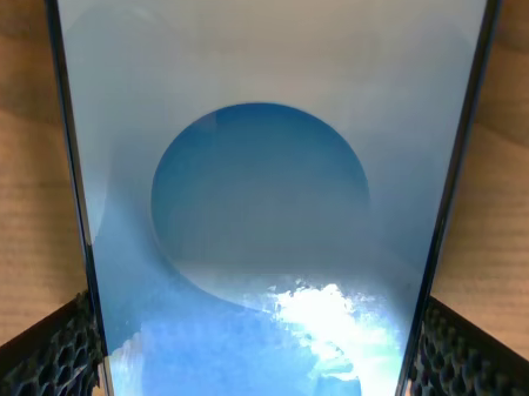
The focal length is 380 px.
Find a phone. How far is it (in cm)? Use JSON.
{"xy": [269, 89], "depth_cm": 6.9}
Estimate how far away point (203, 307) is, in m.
0.09
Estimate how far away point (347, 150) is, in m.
0.07
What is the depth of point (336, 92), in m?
0.07
